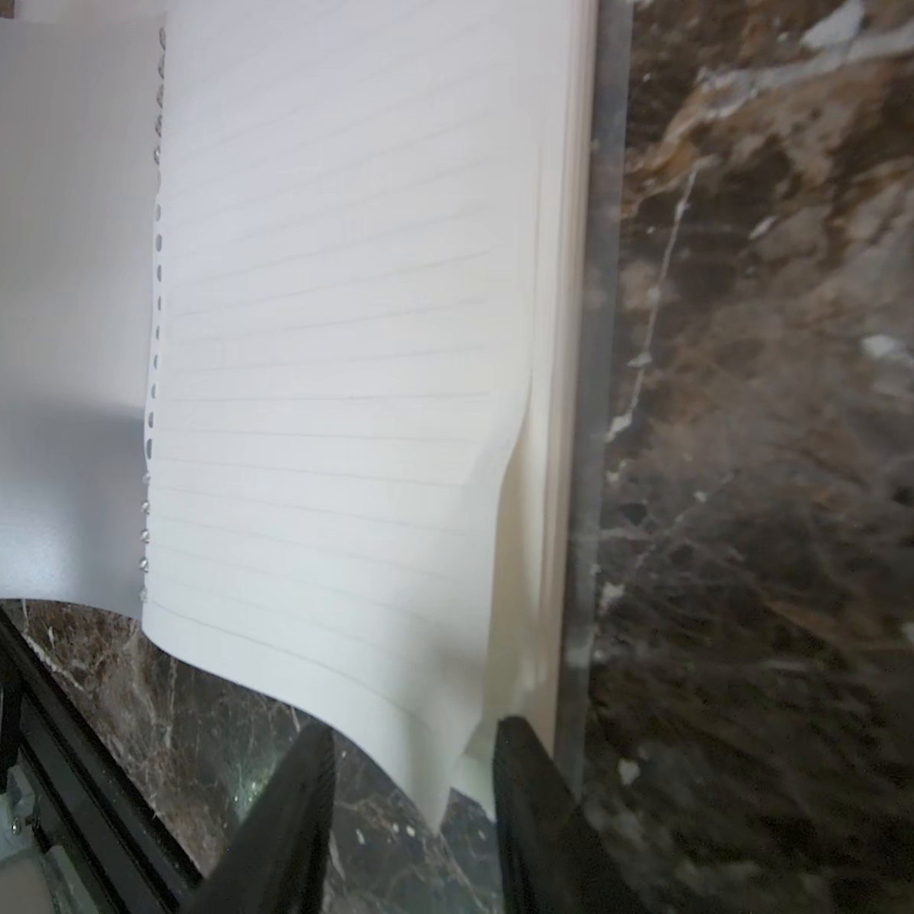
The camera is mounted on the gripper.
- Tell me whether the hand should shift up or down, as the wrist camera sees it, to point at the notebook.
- Up
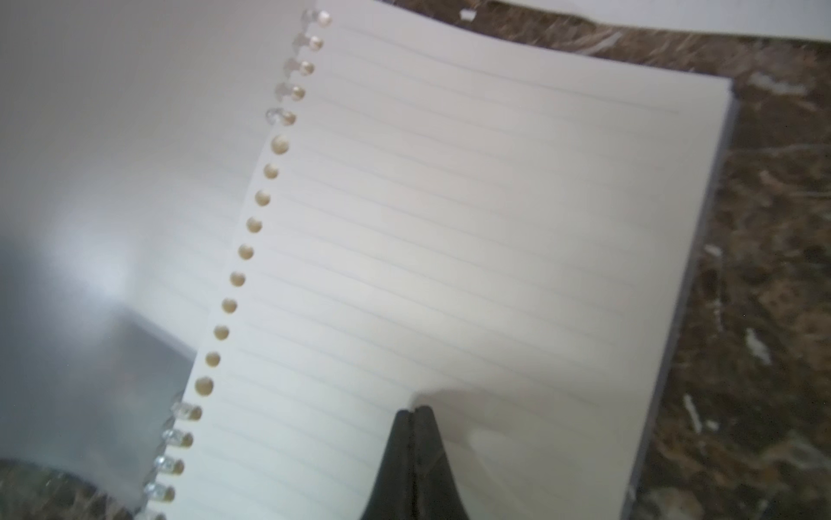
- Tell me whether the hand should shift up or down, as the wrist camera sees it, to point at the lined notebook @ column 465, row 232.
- Up
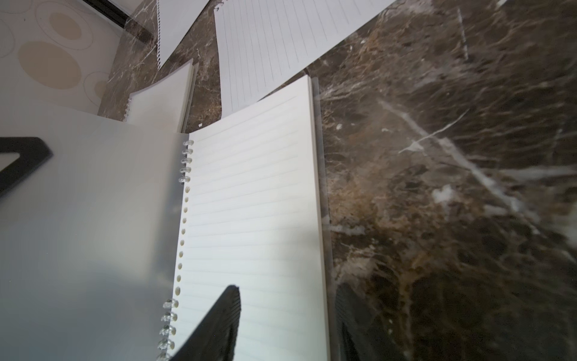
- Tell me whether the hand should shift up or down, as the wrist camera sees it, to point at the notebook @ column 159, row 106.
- Up
